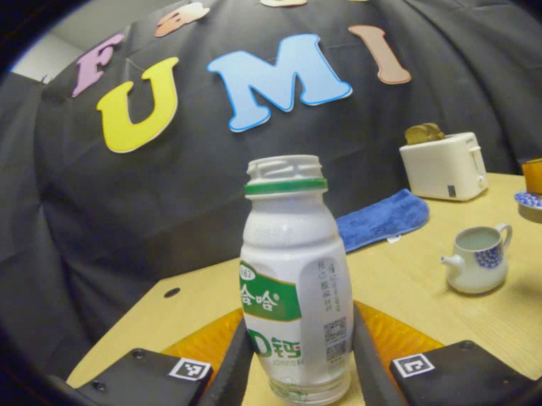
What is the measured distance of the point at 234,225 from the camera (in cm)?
65.2

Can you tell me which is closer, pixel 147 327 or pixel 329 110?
pixel 147 327

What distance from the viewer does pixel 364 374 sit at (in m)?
0.066

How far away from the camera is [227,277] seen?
535mm

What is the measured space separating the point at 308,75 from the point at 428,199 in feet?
1.808

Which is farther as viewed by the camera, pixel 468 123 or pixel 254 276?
pixel 468 123

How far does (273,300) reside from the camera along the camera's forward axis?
89mm

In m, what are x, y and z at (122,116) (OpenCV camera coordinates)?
(-0.533, -0.342, 0.617)

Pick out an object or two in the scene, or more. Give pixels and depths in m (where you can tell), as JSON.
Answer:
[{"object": "white water bottle", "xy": [297, 282]}, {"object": "white teapot", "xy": [480, 260], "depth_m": 0.148}]

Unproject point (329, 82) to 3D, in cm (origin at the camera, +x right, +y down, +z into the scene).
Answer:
(16.5, -41.2, 57.5)

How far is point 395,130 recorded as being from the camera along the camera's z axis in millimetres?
588

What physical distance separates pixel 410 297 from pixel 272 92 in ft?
2.125

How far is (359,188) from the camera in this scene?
0.617m

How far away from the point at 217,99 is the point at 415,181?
2.113 ft

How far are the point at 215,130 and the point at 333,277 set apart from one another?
622 millimetres

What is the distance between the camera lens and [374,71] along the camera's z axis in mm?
566

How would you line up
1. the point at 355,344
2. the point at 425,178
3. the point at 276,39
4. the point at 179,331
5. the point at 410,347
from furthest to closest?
the point at 276,39
the point at 425,178
the point at 179,331
the point at 355,344
the point at 410,347

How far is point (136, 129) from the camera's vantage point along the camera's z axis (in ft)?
2.029
